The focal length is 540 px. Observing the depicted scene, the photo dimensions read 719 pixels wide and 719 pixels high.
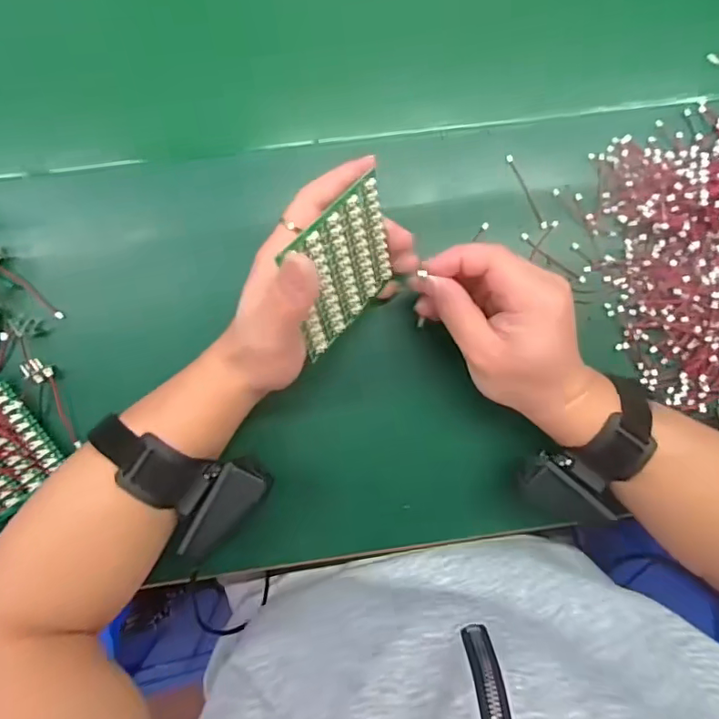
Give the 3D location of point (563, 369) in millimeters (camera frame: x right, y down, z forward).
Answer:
(126, 6, 331)

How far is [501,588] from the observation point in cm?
35.3

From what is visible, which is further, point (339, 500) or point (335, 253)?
point (339, 500)

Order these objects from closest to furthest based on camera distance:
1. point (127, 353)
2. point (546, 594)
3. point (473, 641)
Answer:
point (473, 641)
point (546, 594)
point (127, 353)

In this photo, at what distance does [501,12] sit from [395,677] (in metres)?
0.927

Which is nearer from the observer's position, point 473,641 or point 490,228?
point 473,641

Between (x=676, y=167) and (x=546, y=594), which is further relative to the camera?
(x=676, y=167)

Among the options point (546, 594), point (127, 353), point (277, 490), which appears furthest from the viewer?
point (127, 353)

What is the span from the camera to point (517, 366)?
326 mm

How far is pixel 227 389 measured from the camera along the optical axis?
32.7 cm

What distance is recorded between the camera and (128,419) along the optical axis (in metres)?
0.338

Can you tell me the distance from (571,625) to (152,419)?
27.9 centimetres

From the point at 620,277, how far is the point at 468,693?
0.974ft

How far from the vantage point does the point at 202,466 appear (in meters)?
0.340

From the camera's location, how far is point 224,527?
13.30 inches

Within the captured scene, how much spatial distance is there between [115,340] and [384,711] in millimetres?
333

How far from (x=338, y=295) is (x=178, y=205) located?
0.239 meters

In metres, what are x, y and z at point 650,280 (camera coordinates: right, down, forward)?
(0.214, -0.058, 0.396)

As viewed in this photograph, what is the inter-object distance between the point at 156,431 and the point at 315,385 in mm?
114

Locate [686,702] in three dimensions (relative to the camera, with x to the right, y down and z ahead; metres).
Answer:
(0.158, 0.165, 0.259)

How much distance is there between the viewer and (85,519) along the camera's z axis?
0.338m

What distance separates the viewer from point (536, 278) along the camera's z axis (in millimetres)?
314

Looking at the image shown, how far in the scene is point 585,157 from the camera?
0.396 metres
